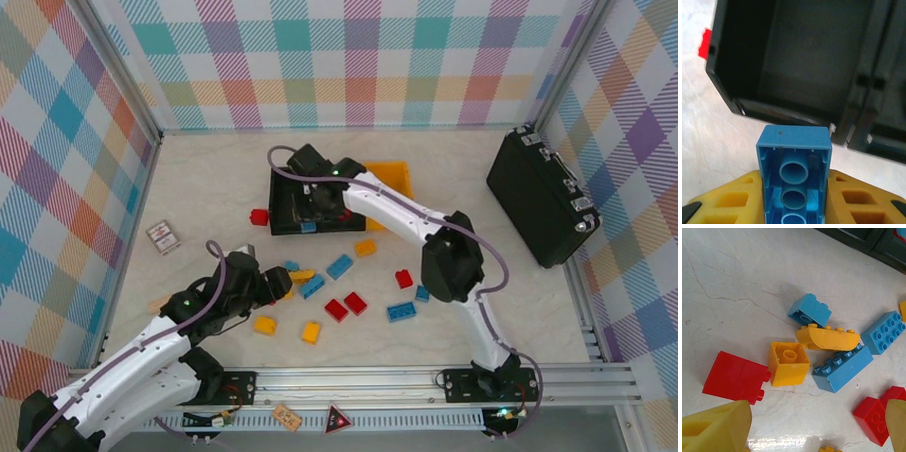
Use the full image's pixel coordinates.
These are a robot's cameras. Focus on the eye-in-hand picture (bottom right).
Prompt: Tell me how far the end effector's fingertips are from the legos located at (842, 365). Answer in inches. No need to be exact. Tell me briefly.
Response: The straight-line distance between the gripper tips and the legos located at (842, 365) is 4 inches.

